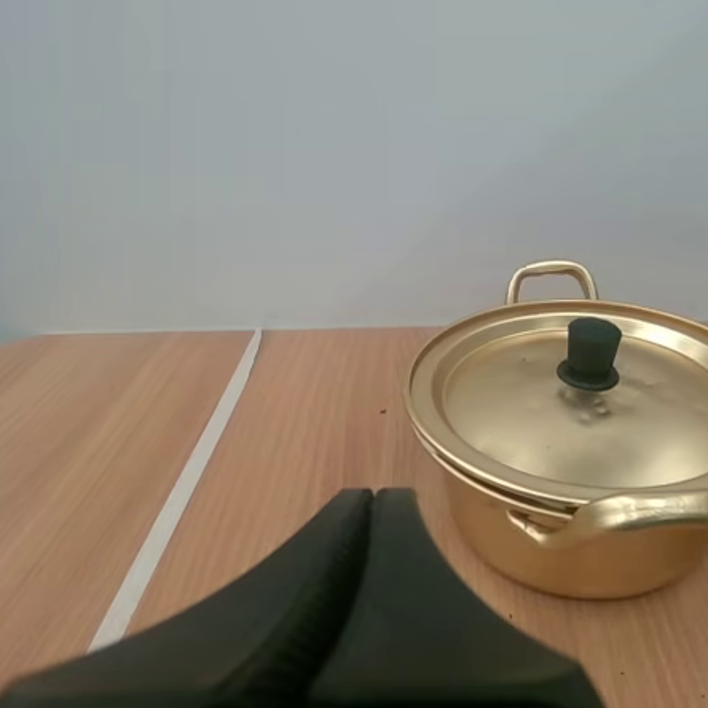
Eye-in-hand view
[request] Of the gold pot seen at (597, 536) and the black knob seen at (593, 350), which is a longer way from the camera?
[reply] black knob
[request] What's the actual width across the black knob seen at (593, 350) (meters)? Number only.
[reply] 0.021
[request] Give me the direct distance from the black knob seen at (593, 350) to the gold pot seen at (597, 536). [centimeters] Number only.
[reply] 9.3
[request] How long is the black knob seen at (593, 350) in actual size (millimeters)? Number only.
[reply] 32
